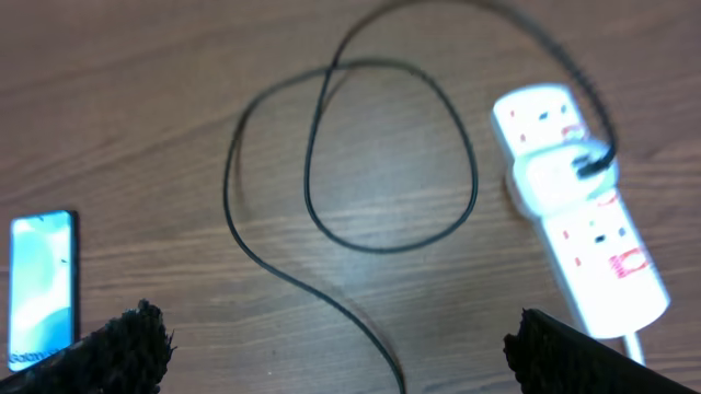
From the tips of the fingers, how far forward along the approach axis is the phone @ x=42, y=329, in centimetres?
19.4 cm
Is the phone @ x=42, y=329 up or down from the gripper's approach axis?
Down
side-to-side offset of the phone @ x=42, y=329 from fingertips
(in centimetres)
Left: 31.1 cm
